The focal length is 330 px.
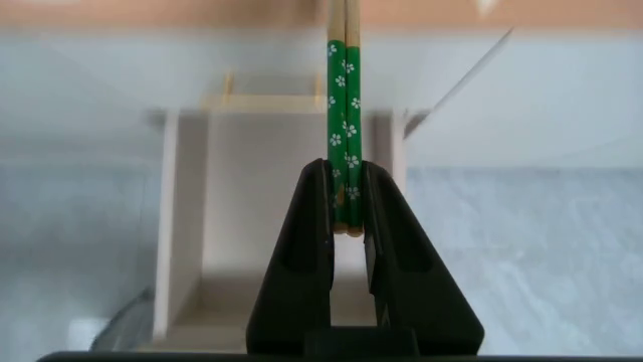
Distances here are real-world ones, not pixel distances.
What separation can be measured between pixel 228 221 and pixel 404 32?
1.551 ft

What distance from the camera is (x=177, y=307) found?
19.19 inches

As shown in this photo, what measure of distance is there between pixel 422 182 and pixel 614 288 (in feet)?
2.082

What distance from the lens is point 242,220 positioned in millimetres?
611

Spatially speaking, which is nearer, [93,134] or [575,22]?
[575,22]

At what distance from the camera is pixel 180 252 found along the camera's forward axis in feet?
1.644

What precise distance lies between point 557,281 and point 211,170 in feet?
3.295

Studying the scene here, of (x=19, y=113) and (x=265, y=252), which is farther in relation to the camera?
(x=265, y=252)

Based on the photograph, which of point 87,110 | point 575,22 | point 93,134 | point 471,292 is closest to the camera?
point 575,22

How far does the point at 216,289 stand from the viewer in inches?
23.11

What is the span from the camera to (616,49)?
0.299m

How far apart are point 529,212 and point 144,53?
1.046 m

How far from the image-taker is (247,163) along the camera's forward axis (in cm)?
62.4

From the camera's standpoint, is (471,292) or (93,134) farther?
(471,292)

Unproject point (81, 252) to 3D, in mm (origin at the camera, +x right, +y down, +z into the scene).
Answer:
(-709, 218, 975)

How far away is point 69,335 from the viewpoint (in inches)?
37.99

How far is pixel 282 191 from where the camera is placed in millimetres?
617

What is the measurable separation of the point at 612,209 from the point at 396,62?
103.7cm

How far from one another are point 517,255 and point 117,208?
119.5 cm

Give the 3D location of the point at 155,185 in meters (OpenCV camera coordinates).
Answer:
(-0.493, 0.017, 0.985)

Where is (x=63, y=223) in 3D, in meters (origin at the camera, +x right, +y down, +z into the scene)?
(-0.768, 0.132, 0.982)

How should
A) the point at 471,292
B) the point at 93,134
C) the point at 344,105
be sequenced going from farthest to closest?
the point at 471,292
the point at 93,134
the point at 344,105

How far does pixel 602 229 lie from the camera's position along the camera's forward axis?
37.54 inches
